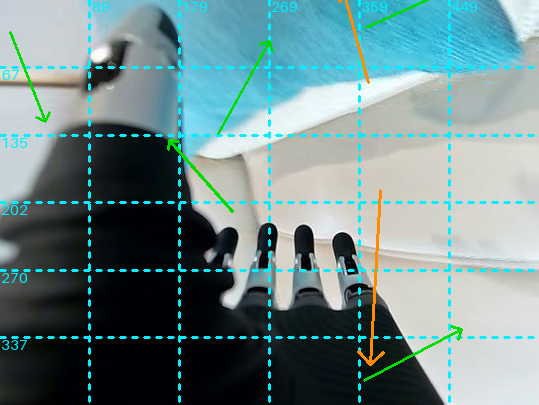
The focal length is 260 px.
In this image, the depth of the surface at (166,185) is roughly 0.060 m.
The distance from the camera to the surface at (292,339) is 0.075 m.
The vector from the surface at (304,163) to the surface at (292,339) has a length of 0.286 m.
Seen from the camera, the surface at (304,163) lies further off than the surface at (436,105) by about 0.131 m.
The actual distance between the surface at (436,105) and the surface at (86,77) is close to 0.241 m.
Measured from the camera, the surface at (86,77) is 0.069 m away.
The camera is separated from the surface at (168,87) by 0.074 m.
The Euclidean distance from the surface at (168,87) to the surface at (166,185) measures 0.031 m.
